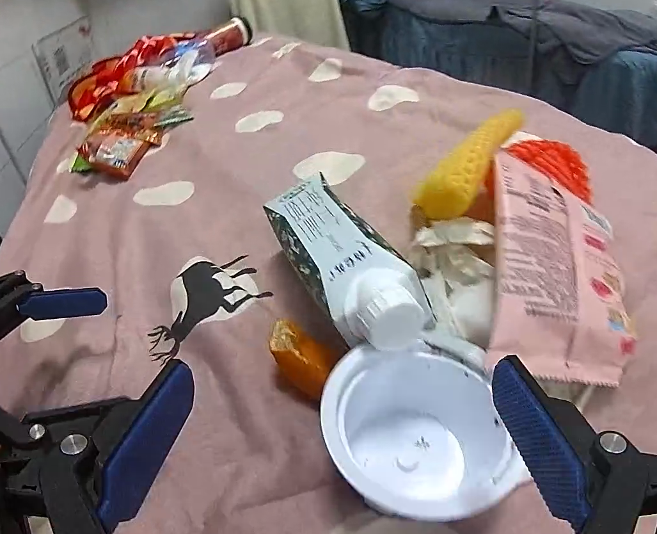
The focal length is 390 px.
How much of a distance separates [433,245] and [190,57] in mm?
762

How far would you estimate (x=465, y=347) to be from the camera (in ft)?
0.59

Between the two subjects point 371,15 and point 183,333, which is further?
point 371,15

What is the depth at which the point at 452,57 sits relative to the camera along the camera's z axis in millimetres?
1104

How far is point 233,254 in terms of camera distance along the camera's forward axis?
29.8cm

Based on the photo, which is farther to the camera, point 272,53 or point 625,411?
point 272,53

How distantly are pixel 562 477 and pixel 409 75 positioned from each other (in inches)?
22.31

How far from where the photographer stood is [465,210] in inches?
8.56

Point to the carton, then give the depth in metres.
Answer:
(347, 265), 0.191 metres

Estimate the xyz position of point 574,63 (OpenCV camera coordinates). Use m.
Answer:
(0.530, -0.439, 0.647)

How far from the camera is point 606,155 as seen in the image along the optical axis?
297mm

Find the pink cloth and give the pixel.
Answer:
[271,514]

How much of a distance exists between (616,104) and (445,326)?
84.8cm

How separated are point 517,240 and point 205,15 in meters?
2.12

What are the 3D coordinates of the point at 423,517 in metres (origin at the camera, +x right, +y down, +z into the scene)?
(0.034, 0.092, 0.121)

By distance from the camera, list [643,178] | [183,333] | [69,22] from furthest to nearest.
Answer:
[69,22] > [643,178] > [183,333]

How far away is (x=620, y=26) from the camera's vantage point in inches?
24.16

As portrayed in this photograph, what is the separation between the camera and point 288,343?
19.7 cm

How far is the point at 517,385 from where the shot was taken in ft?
0.31
